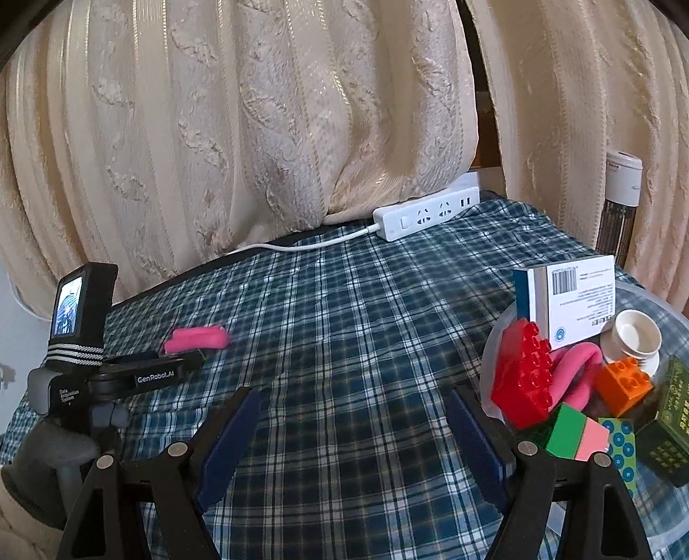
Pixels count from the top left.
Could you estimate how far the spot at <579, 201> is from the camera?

0.374 metres

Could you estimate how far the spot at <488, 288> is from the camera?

0.262 metres

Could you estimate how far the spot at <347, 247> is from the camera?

0.416 metres

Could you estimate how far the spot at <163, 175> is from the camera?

0.416 metres

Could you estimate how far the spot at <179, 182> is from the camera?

0.427 metres

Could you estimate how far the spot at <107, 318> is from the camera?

0.472 metres

